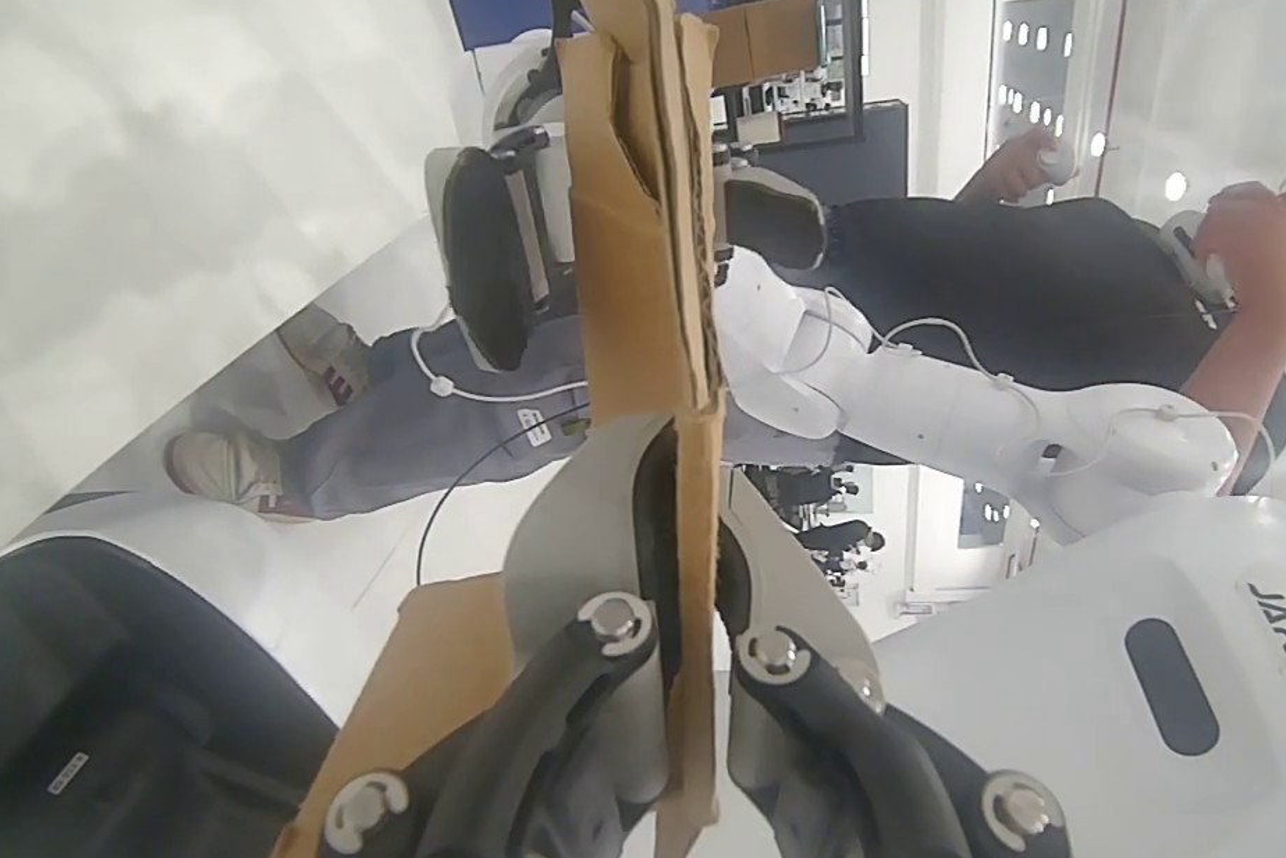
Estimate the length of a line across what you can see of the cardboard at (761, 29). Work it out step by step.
Actual span ≈ 8.8 cm
Opposite edges: (755, 1), (773, 77)
Span in the image = √((773 − 755)² + (77 − 1)²) = 78 px
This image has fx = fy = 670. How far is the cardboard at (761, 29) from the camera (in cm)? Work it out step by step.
Distance from the camera = focal length × actual span / span in the image = 670 × 8.8 / 78 = 75.6 cm
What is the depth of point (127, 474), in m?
0.85
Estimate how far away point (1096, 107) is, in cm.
591.8
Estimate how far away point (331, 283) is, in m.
0.41
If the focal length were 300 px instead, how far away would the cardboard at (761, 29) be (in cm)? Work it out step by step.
Distance from the camera = focal length × actual span / span in the image = 300 × 8.8 / 78 = 33.8 cm
